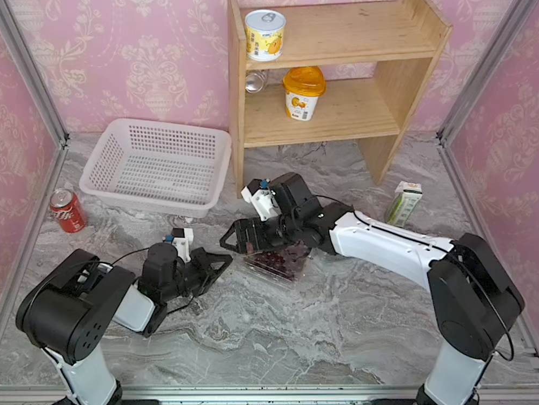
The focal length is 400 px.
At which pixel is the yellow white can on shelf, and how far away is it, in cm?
(265, 38), 72.4 cm
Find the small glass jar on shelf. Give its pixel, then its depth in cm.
(255, 79), 96.4 cm
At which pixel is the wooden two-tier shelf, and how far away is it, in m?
(318, 74), 0.910 m
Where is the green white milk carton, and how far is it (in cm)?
(407, 195), 92.6 cm
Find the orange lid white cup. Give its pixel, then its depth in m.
(303, 86), 0.894 m
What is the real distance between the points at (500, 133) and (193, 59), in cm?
81.6
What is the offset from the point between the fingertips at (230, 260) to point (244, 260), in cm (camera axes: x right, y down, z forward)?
3.2, 0.9, 3.7
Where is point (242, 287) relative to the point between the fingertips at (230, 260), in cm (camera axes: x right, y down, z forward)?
2.7, 6.6, 1.7
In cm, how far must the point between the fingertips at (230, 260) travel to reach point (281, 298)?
14.5
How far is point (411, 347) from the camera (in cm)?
84.3
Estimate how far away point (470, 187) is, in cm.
115.9
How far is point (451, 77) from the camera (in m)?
1.108
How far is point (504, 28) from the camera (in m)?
0.961
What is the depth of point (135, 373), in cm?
81.4
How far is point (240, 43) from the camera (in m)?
0.719
